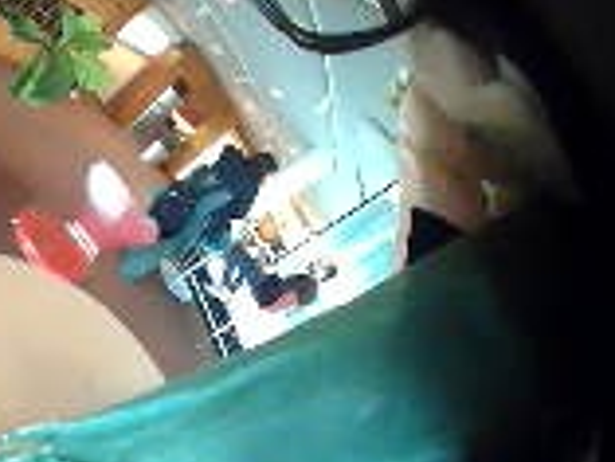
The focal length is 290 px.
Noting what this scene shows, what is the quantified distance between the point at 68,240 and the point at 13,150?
171.0 cm

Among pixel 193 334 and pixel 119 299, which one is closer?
pixel 119 299

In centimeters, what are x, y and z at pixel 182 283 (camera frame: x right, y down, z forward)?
(-132.8, 54.9, 317.2)

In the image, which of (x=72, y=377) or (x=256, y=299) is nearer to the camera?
(x=72, y=377)

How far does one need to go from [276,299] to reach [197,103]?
542.4 centimetres

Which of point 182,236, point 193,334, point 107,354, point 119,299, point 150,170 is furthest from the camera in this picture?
point 150,170

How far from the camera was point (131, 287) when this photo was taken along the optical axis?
2.16 metres

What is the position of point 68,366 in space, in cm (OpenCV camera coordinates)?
(-38.3, 21.9, 35.5)

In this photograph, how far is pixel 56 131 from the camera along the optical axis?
302.3 cm

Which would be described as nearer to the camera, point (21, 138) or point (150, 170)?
point (21, 138)

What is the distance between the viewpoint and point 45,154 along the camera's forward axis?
7.535 ft

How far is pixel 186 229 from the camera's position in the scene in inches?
93.81

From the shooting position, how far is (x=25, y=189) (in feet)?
5.28

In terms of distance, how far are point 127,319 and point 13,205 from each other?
3.910ft

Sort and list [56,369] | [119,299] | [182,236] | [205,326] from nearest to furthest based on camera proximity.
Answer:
[56,369] → [119,299] → [182,236] → [205,326]

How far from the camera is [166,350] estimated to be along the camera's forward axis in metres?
2.08

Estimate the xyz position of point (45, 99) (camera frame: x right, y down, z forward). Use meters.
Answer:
(-1.191, -0.882, 1.251)

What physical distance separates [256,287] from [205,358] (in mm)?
864

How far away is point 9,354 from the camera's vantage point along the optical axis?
24.9cm

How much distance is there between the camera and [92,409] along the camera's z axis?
13.77 inches

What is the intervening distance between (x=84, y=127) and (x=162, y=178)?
7.411 ft

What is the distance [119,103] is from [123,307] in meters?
6.04

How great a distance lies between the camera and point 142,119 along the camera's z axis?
21.074 ft
